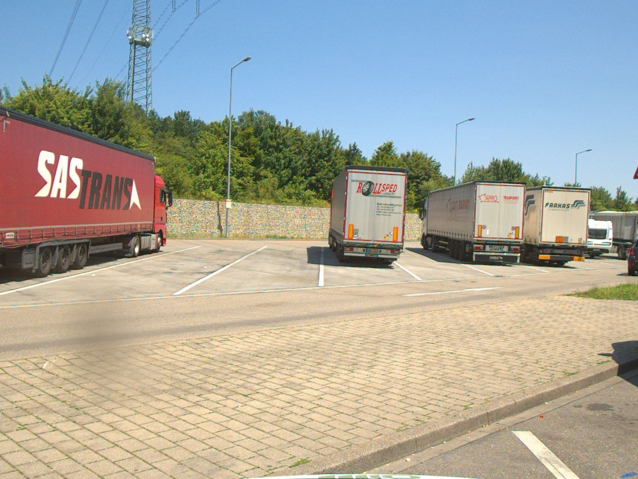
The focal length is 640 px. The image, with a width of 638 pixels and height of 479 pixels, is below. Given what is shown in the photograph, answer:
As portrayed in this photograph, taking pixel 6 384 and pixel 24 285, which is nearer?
pixel 6 384

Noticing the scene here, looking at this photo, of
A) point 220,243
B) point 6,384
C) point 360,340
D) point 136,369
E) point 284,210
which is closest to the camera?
point 6,384

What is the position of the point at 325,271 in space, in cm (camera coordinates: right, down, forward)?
(25, 112, 2394)

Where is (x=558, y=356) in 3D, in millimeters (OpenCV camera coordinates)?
(2920, 1362, 7799)

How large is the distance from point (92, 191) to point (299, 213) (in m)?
34.0

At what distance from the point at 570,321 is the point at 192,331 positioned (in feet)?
20.4

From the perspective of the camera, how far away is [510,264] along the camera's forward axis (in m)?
33.5

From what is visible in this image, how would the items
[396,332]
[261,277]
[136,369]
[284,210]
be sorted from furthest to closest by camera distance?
[284,210], [261,277], [396,332], [136,369]

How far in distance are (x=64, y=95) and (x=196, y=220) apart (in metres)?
12.2

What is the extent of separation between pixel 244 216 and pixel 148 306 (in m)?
37.2

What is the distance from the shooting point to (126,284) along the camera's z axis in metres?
17.0

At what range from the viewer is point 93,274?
19.1 m

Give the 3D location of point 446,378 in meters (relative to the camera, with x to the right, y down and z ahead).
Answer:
(1.28, 1.33, 6.45)

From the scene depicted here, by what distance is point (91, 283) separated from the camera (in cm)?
1714

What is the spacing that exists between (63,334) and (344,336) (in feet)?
13.2

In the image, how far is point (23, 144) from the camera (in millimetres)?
16089

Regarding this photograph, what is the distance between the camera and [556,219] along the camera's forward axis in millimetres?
32827

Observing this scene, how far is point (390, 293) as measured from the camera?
1655 centimetres

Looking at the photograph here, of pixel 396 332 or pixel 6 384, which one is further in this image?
pixel 396 332

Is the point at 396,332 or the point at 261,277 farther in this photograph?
the point at 261,277

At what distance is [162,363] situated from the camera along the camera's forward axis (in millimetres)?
6778

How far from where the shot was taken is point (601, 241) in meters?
44.3

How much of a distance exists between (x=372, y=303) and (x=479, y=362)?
6.81 m
